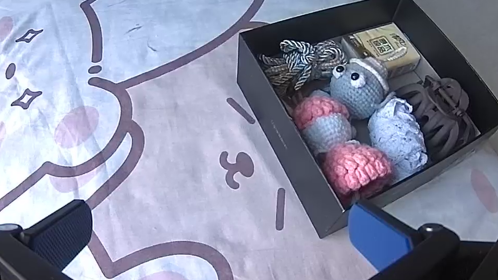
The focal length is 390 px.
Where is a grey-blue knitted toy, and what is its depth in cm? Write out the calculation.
Pixel: (358, 84)
Edges: (340, 64), (380, 104)
Size in the image = √((380 − 340)² + (104 − 64)²) = 57 px
Physical size ≈ 5.0 cm
Distance from the camera = focal length × physical size / size in the image = 390 × 5.0 / 57 = 34.2 cm
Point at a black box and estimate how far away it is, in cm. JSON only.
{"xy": [341, 20], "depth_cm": 36.8}
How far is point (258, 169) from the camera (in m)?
0.333
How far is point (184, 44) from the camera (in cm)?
41.3
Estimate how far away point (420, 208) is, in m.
0.308
